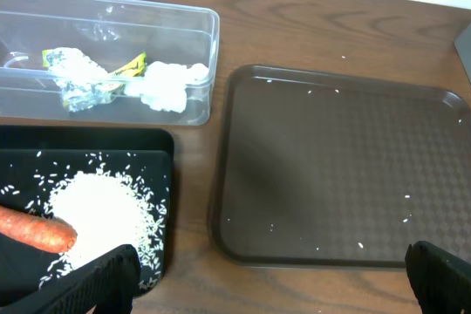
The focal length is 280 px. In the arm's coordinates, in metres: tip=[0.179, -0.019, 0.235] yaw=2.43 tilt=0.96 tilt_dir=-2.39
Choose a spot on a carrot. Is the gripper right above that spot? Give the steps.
Carrot: at (40, 232)
Going straight down, the gripper lands at: (235, 294)
Offset right in the image ≈ -0.206 m
Offset up in the image ≈ 0.052 m
Image right, in the arm's axes = (cos(yaw), sin(yaw)) = (cos(2.43), sin(2.43)) = (-0.757, 0.653)
Image up, in the arm's axes = (-sin(yaw), cos(yaw)) = (-0.653, -0.757)
Move = offset right * image right + offset up * image up = -0.206 * (-0.757, 0.653) + 0.052 * (-0.653, -0.757) = (0.122, -0.174) m
Target = tip + move = (0.179, -0.019) + (0.122, -0.174) = (0.301, -0.193) m
Length of the move = sqrt(0.122^2 + (-0.174)^2) = 0.213 m
Lined up (within 0.02 m)? 0.213 >= 0.02, so no
